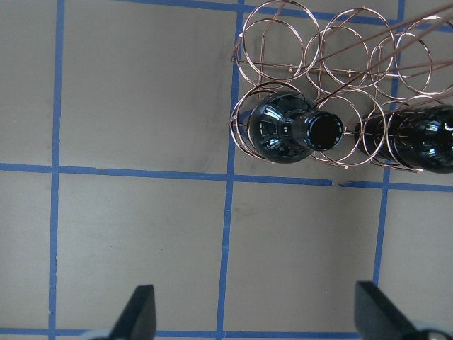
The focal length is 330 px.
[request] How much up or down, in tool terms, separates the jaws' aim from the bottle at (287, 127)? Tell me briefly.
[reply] Offset is 8.3 cm up.
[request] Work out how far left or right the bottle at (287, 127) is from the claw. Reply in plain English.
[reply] 3.8 cm to the right to line up with the bottle at (287, 127).
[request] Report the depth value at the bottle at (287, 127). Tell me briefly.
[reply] It's about 28.3 cm away.
